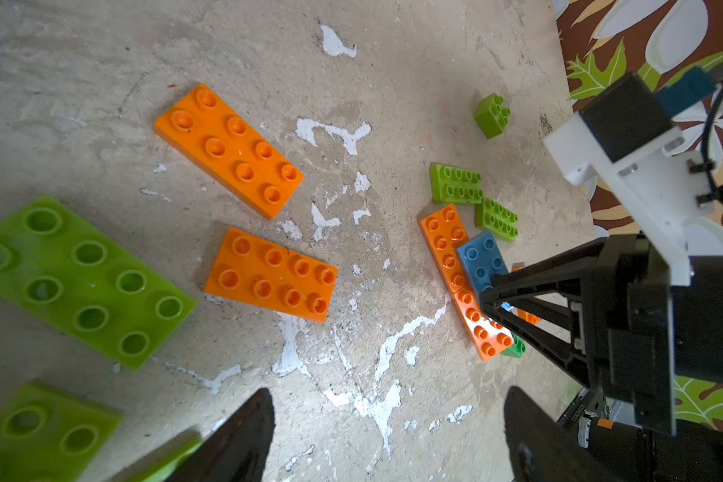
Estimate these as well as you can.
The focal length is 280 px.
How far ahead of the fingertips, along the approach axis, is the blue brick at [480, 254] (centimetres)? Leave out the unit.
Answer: 13.3
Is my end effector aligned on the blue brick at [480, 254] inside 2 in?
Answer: No.
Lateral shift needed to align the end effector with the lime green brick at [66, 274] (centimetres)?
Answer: left: 11.8
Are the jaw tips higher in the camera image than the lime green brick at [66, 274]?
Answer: No.
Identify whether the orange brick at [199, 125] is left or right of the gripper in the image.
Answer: left
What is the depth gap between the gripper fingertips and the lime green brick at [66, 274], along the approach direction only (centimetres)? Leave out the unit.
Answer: 2.4
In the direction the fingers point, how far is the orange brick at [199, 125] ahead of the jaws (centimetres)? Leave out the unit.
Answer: 8.3
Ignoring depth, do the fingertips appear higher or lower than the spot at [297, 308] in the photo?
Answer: Lower.
